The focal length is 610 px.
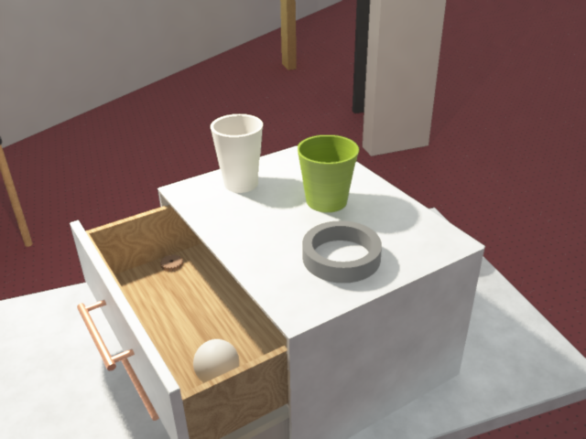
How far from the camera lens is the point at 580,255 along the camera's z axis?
2.258 metres

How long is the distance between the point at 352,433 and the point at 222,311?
0.249 meters

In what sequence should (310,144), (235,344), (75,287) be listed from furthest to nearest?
(75,287)
(310,144)
(235,344)

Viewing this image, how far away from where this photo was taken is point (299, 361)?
692 mm

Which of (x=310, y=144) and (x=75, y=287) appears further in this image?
(x=75, y=287)

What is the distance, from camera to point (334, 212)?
2.847 ft

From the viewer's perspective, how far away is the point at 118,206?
8.504ft

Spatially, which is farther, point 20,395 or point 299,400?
point 20,395

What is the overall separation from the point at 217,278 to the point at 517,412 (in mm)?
480

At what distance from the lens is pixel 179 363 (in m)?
0.787

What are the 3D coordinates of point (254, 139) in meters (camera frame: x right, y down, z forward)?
(-0.056, -0.115, 0.868)

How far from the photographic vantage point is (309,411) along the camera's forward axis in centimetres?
75.1

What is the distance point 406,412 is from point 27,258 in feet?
6.073

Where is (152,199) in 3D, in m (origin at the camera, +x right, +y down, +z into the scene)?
(-0.609, -0.085, 2.631)

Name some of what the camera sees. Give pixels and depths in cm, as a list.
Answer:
- ball (214, 359): 72.3 cm
- cup (238, 151): 86.8 cm
- gear (171, 262): 95.0 cm

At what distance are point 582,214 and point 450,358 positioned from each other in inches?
73.80

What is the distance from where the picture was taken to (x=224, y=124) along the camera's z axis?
0.910 metres

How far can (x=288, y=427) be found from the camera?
761 mm
